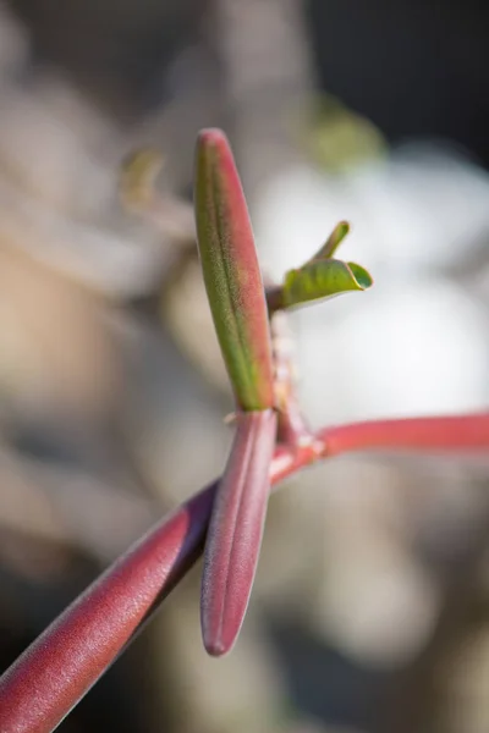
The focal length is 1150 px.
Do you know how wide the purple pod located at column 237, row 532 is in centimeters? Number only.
0.9
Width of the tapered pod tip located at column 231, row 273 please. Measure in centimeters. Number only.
0.9
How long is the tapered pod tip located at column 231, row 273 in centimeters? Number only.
4.8
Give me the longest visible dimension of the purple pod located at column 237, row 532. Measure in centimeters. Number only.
4.2
